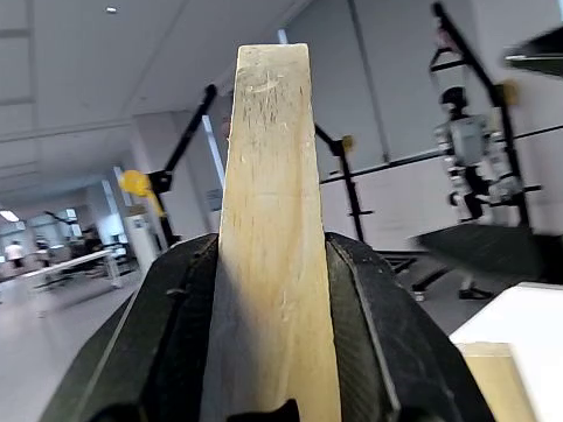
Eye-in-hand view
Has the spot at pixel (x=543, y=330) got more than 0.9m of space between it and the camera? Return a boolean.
false
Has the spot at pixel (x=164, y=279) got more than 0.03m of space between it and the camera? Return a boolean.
true
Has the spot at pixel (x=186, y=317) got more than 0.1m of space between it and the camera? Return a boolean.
false
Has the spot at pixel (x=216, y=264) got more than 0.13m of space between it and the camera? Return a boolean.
false
